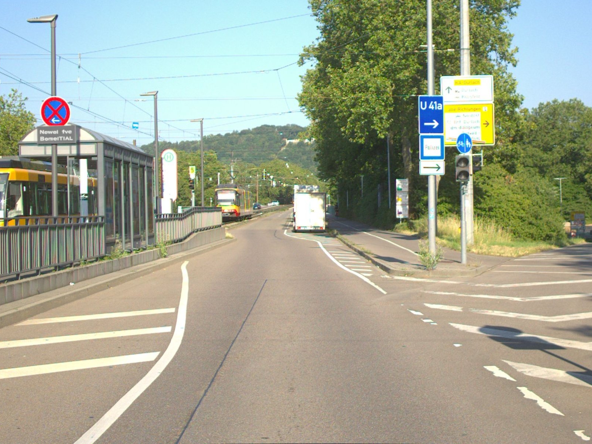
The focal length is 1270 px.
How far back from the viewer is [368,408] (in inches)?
412

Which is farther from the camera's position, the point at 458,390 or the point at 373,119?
the point at 373,119

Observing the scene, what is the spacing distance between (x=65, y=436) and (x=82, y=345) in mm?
6402

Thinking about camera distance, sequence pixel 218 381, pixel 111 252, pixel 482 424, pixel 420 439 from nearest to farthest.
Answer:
1. pixel 420 439
2. pixel 482 424
3. pixel 218 381
4. pixel 111 252

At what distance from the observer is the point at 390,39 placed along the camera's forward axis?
202ft

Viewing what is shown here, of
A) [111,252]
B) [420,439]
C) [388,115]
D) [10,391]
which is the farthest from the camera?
[388,115]

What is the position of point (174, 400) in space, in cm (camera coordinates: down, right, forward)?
(152, -104, 1090)

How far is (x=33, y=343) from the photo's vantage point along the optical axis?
15605 mm

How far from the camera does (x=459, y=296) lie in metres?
24.9

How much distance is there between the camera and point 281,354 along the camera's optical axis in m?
14.6

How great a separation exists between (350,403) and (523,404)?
1450 mm

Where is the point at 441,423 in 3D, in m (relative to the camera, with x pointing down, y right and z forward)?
(1.53, 1.11, 9.66)

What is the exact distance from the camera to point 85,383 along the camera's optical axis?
11.9 m

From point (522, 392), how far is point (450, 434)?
2.46 meters

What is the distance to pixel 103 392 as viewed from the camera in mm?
11359

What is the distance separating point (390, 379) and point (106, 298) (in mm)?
11444

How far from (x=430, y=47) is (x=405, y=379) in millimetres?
48533

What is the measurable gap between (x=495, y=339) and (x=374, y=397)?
5.40m

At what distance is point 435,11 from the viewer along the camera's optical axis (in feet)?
213

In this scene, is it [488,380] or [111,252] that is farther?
[111,252]

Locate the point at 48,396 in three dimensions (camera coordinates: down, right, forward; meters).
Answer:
(1.53, -2.18, 11.19)

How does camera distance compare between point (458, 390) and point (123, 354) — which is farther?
point (123, 354)

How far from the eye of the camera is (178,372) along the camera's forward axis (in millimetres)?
12878
